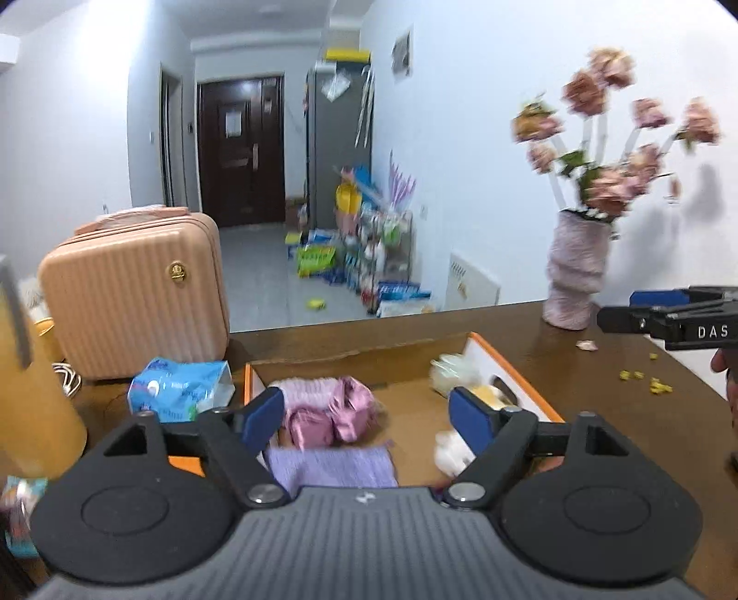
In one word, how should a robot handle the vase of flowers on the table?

Gently

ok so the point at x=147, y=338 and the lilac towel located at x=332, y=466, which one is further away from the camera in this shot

The point at x=147, y=338.

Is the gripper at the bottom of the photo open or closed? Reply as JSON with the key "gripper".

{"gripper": "open"}

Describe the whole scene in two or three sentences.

A black two-fingered gripper with blue pads is over a brown table, on which an open cardboard box holds pink and purple cloths and some pale items. A pink case stands to the left, a vase of dusty pink flowers stands to the right, and part of another black gripper reaches in from the right edge. Behind the table, a white-walled room leads back to a dark door, with assorted items on the floor and on a rack.

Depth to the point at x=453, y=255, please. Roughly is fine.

Approx. 1586 millimetres.

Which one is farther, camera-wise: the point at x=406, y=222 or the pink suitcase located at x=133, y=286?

The point at x=406, y=222.

